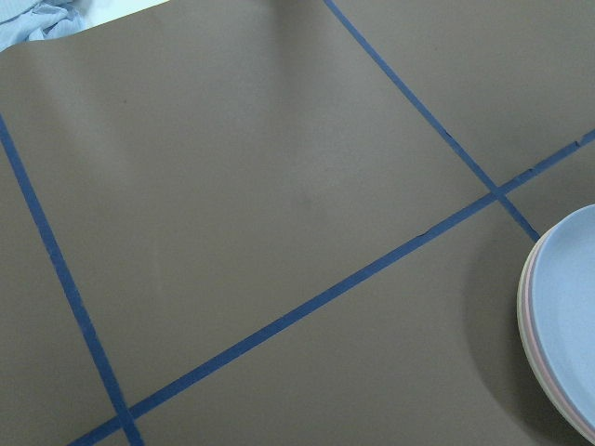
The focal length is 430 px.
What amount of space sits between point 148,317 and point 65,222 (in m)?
0.121

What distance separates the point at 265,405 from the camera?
1.138 feet

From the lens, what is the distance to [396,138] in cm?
46.0

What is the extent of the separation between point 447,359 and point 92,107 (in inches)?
16.65

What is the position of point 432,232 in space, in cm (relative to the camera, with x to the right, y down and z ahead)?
(13.1, 0.8, 41.9)

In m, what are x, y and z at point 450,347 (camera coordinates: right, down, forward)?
(0.133, 0.107, 0.376)

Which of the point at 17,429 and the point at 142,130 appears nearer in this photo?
the point at 17,429

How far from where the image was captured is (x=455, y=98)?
1.599 ft

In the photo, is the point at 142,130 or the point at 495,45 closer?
the point at 142,130

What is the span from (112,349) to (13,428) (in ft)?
0.290

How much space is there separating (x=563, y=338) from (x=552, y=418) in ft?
0.222

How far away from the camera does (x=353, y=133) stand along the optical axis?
45.8cm

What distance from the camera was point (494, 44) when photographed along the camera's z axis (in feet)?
1.728

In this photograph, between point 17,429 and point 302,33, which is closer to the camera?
point 17,429

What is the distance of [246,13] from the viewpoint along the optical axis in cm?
51.5

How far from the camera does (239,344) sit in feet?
1.196

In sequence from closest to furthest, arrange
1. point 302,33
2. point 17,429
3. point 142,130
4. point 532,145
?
point 17,429, point 142,130, point 532,145, point 302,33

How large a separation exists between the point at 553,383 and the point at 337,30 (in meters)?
0.429

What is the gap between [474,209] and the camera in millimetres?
433

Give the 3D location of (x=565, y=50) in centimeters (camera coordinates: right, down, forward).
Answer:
(33.2, -21.6, 53.2)

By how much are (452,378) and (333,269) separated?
136 millimetres

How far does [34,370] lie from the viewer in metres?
0.344

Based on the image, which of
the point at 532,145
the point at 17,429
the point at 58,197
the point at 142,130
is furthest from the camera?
the point at 532,145
